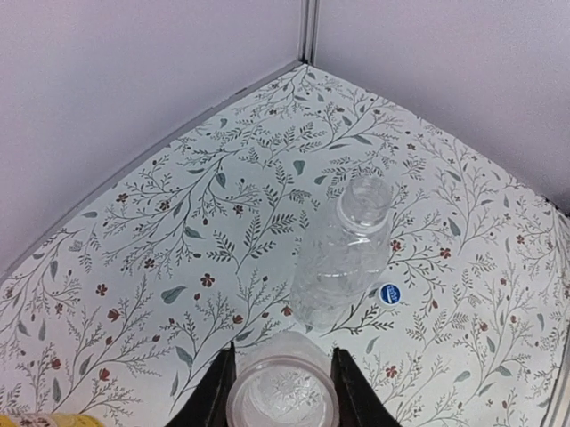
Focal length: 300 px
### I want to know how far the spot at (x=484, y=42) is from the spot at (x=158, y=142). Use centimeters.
62.0 centimeters

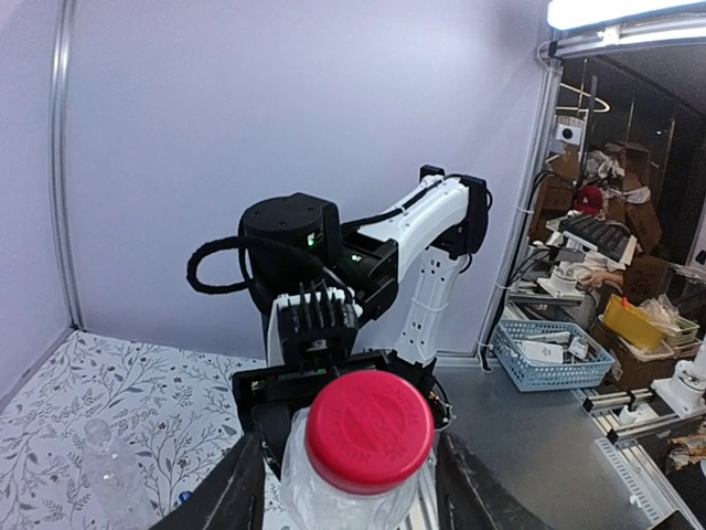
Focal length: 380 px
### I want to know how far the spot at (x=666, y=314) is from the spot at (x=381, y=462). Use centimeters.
178.7 centimeters

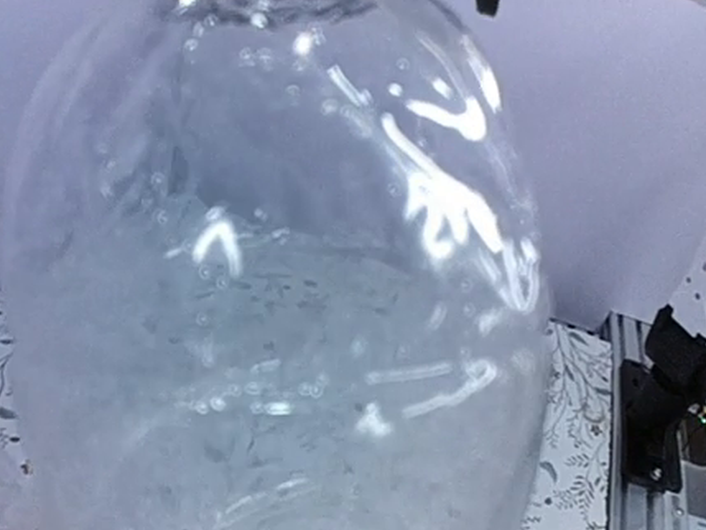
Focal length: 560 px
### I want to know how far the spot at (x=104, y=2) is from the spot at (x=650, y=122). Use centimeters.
72.0 centimeters

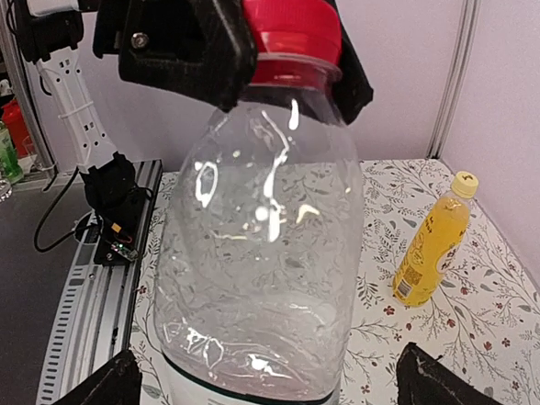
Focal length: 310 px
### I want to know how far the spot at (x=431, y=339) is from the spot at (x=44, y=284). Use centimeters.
63.2 centimeters

